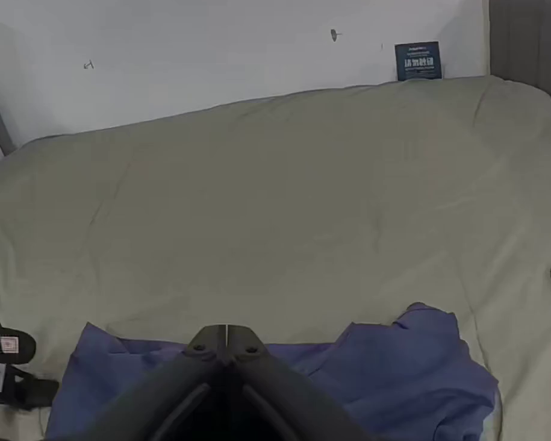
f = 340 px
Input: How far from the camera would you say pixel (206, 88) is? Round it.
Output: 120 cm
Input: How far is pixel (67, 239) from where the picture was taken? Round it.
Output: 59 cm
Input: what is distance of pixel (527, 137) to the camera
Round it.
Output: 59 cm
Input: Would you say pixel (329, 65) or pixel (326, 269) is farther from the camera?
Output: Pixel (329, 65)
Input: what depth is pixel (409, 60) at
Round it.
Output: 111 cm
